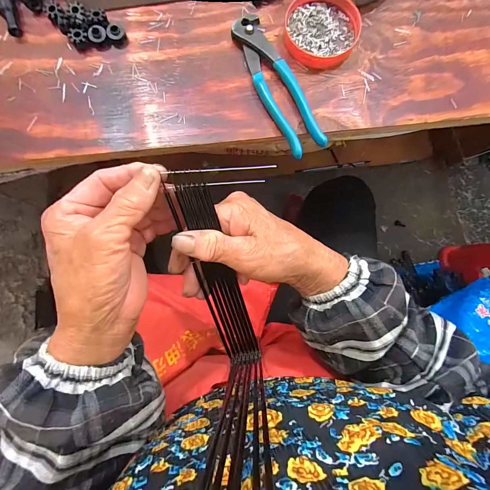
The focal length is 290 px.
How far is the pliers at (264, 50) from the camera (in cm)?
30.4
